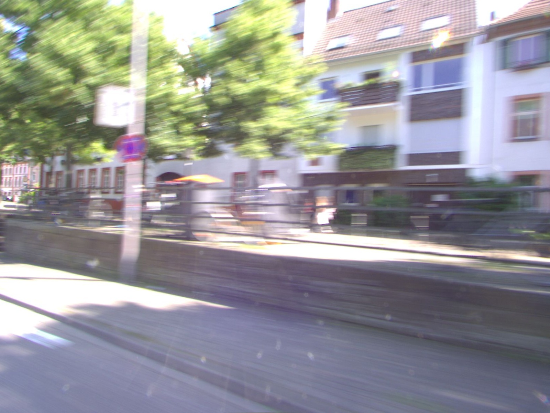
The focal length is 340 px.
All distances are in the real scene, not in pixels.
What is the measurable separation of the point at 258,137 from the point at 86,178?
28033mm

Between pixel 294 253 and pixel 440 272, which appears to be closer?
pixel 440 272

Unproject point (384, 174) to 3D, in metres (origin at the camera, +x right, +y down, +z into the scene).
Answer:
(5.77, -1.62, 18.16)

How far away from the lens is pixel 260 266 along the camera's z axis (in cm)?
523

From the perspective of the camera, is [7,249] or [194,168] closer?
[7,249]

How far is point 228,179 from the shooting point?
923 inches

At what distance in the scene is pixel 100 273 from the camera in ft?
24.7

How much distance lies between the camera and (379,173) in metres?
18.3

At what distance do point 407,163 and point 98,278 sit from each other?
15237 millimetres

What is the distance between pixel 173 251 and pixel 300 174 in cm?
1500

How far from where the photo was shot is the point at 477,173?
16.0 metres

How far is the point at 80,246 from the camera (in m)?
8.29

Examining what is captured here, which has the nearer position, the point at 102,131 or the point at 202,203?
the point at 202,203

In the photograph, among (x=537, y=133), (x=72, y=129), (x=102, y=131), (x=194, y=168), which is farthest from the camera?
(x=194, y=168)

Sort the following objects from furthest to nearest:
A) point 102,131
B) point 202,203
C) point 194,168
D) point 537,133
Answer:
point 194,168, point 537,133, point 102,131, point 202,203

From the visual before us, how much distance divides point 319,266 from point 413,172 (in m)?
14.5

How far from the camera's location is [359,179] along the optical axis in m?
18.8

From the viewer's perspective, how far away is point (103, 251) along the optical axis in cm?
768

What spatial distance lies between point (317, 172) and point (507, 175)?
907cm

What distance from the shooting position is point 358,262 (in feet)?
16.8

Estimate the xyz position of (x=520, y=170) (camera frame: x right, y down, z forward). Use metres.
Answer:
(10.74, -1.51, 15.23)

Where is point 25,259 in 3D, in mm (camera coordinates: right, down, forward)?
(-7152, 1455, 9398)

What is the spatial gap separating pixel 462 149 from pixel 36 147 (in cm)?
2028
